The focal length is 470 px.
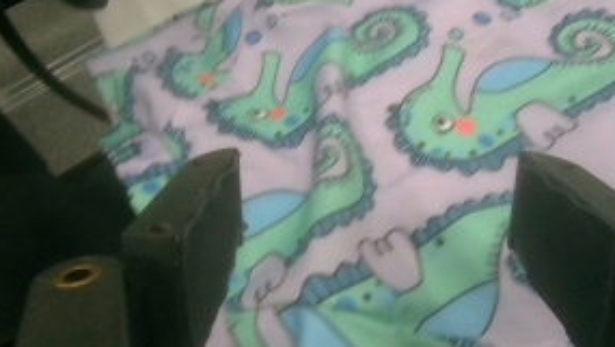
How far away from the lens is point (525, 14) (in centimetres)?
22.2

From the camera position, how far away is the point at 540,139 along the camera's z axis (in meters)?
0.19

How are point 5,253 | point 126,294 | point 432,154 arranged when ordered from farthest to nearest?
1. point 5,253
2. point 432,154
3. point 126,294

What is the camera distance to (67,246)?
230 mm

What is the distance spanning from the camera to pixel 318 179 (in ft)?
0.59

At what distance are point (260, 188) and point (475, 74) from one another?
10.9cm

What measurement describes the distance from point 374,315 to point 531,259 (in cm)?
7.6

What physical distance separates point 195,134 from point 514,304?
0.14 m

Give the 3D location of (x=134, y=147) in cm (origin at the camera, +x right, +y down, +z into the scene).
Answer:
(-7.5, -1.2, 20.9)

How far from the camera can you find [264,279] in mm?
169

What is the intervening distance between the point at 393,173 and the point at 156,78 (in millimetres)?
130

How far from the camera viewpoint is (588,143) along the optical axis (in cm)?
18.7

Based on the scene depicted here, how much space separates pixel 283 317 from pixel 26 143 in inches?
16.56

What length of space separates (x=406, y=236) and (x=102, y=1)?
15.4 centimetres

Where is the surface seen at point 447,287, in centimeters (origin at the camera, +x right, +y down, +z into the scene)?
(4.8, 3.9, 15.9)

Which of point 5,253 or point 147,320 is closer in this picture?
point 147,320

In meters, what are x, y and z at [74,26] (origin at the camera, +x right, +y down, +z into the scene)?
(-0.664, -0.421, 1.352)

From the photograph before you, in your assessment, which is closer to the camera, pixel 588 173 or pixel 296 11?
pixel 588 173

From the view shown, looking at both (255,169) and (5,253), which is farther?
(5,253)

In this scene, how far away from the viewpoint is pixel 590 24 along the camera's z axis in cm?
21.2

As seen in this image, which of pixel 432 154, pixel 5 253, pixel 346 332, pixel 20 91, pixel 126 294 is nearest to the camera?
pixel 126 294

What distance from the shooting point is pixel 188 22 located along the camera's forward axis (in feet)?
0.91

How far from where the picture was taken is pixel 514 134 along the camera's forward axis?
0.20m
